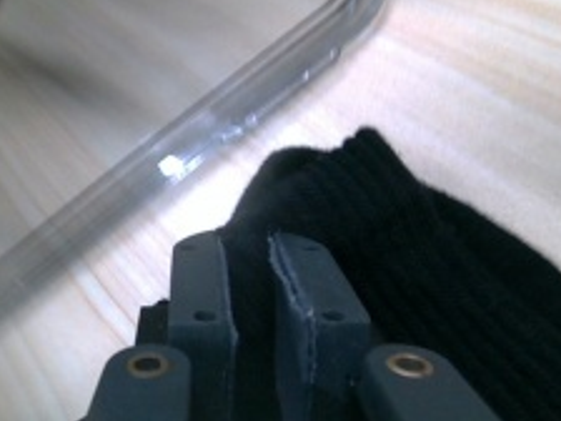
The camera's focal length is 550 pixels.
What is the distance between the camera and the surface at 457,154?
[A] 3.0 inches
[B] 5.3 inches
B
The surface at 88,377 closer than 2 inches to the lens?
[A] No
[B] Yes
A
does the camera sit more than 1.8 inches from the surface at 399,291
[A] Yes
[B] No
A
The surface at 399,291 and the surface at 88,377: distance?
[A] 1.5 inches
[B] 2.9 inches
B
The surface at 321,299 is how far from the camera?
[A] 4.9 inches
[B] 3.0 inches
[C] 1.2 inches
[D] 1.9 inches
B
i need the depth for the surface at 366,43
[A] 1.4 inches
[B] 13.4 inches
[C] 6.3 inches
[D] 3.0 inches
C
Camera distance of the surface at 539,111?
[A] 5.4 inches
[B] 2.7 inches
A
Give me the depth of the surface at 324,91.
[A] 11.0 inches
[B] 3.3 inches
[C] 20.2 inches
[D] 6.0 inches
D
